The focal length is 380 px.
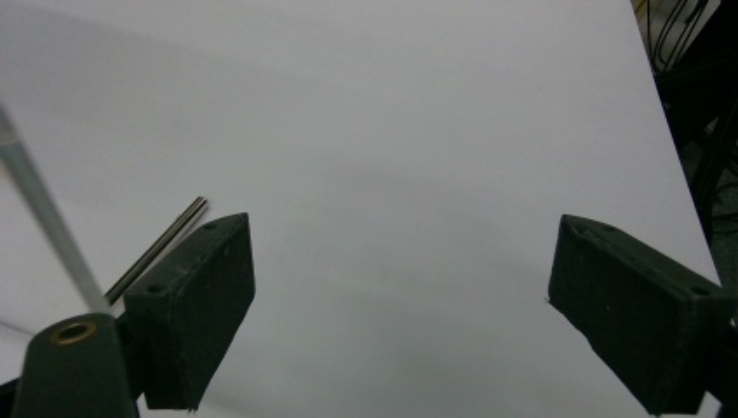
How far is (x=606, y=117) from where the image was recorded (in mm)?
235

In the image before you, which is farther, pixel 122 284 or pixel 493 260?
pixel 493 260

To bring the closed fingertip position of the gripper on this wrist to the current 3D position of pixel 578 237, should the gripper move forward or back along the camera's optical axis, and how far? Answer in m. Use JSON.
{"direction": "back", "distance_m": 0.026}

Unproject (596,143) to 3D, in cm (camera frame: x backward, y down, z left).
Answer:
(-21.9, -3.8, -13.3)

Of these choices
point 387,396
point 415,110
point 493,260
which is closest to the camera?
point 387,396

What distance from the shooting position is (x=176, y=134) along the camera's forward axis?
18.7 centimetres

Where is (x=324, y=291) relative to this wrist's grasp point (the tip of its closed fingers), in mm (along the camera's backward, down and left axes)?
(-35, 26, 26)

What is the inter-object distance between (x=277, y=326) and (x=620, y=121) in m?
0.235

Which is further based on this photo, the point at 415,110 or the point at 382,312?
the point at 415,110

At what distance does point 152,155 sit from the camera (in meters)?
0.178

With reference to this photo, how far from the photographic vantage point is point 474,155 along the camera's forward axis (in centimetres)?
20.1

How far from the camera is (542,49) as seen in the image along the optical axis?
274 mm

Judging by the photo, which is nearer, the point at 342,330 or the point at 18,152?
the point at 342,330

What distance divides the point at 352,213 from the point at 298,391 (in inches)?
2.99

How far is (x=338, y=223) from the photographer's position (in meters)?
0.167

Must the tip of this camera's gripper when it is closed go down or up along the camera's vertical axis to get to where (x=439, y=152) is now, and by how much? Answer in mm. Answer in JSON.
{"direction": "up", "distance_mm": 36}

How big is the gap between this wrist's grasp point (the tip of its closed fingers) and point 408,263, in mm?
50

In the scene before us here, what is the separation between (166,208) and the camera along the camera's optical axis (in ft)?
0.531

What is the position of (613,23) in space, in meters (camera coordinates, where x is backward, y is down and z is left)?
(-0.313, -0.154, -0.205)

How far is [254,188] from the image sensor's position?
0.567ft

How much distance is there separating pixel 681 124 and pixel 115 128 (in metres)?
1.300

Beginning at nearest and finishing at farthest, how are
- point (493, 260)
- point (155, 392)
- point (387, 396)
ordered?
point (155, 392), point (387, 396), point (493, 260)

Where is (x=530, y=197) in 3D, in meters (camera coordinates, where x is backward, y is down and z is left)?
(-0.188, -0.005, -0.081)

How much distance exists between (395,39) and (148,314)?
0.246 meters

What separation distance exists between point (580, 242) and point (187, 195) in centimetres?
15.2

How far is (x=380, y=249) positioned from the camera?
16.1 centimetres

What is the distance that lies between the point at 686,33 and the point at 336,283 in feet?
5.540
